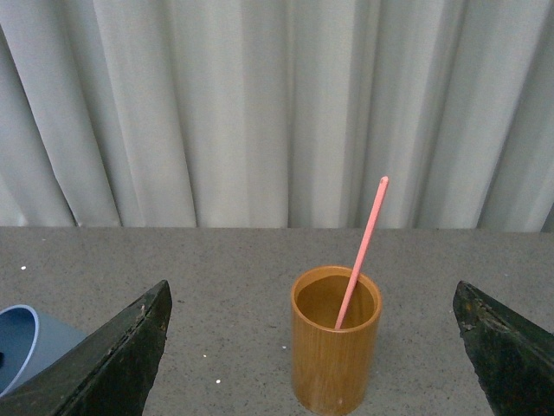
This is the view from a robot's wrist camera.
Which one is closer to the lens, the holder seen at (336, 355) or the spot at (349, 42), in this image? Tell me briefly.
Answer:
The holder seen at (336, 355), I think.
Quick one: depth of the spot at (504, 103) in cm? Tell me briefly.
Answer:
The depth is 52.0 cm.
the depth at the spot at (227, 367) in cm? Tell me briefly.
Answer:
Its depth is about 38.8 cm.
